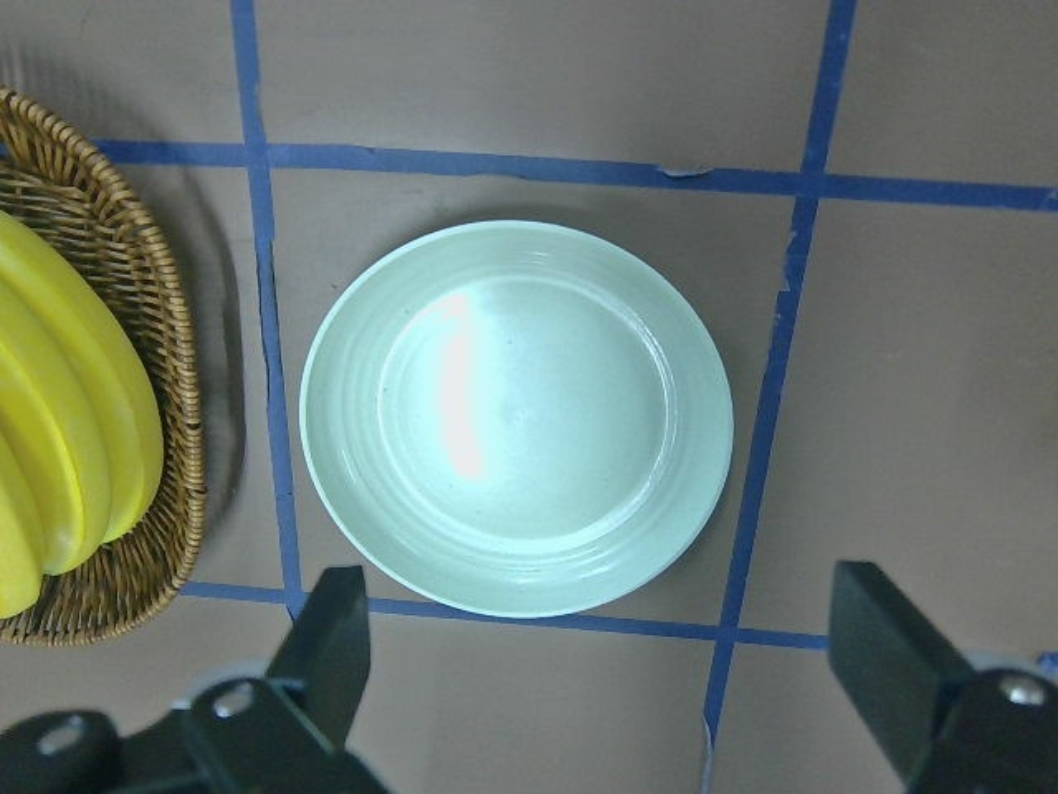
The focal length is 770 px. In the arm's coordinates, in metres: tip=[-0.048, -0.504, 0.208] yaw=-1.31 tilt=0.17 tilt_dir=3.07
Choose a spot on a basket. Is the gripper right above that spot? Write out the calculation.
Basket: pixel (60, 186)
Going straight down, the gripper lands at: (601, 320)
Error right in the image ≈ -0.236 m
Error up in the image ≈ 0.063 m
Image right, in the arm's axes = (cos(yaw), sin(yaw)) = (cos(-1.31), sin(-1.31)) = (0.258, -0.966)
Image up, in the arm's axes = (-sin(yaw), cos(yaw)) = (0.966, 0.258)
Move = error right × image right + error up × image up = -0.236 × (0.258, -0.966) + 0.063 × (0.966, 0.258) = (0.000, 0.244) m
Target = tip + move = (-0.048, -0.504) + (0.000, 0.244) = (-0.048, -0.260) m
Length of the move = √(0.000² + 0.244²) = 0.244 m
Lined up (within 0.02 m)? 0.244 ≥ 0.02, so no
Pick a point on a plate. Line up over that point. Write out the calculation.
Plate: pixel (516, 412)
Going straight down, the gripper lands at: (601, 320)
Error right in the image ≈ -0.040 m
Error up in the image ≈ -0.045 m
Image right, in the arm's axes = (cos(yaw), sin(yaw)) = (cos(-1.31), sin(-1.31)) = (0.258, -0.966)
Image up, in the arm's axes = (-sin(yaw), cos(yaw)) = (0.966, 0.258)
Move = error right × image right + error up × image up = -0.040 × (0.258, -0.966) + (-0.045) × (0.966, 0.258) = (-0.054, 0.027) m
Target = tip + move = (-0.048, -0.504) + (-0.054, 0.027) = (-0.102, -0.477) m
Length of the move = √((-0.054)² + 0.027²) = 0.060 m
Lined up to begin with (within 0.02 m)? 0.060 ≥ 0.02, so no
